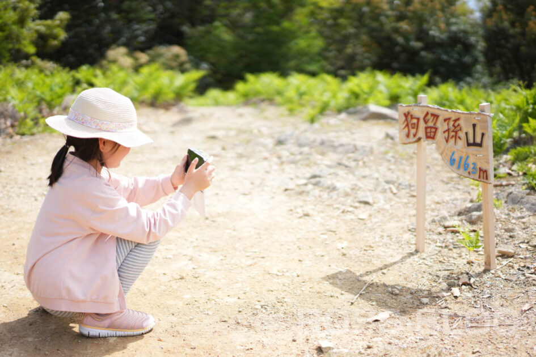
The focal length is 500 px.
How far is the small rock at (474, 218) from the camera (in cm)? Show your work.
Edge pixels: (465, 218), (482, 218)
Real span ≈ 13.4 cm
Span in pixels = 482 − 465 = 17 px
Depth = focal length × real span / span in pixels = 500 × 13.4 / 17 = 394.1 cm
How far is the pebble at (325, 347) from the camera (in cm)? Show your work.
Edge pixels: (317, 346), (334, 346)
Real span ≈ 7.7 cm
Span in pixels = 334 − 317 = 17 px
Depth = focal length × real span / span in pixels = 500 × 7.7 / 17 = 226.5 cm
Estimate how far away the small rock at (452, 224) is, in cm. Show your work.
Edge pixels: (442, 224), (460, 223)
Real span ≈ 14.5 cm
Span in pixels = √((460 − 442)² + (224 − 223)²) = 18 px
Depth = focal length × real span / span in pixels = 500 × 14.5 / 18 = 402.8 cm
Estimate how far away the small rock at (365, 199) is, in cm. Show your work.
Edge pixels: (357, 200), (373, 200)
Real span ≈ 15.0 cm
Span in pixels = 373 − 357 = 16 px
Depth = focal length × real span / span in pixels = 500 × 15.0 / 16 = 468.8 cm
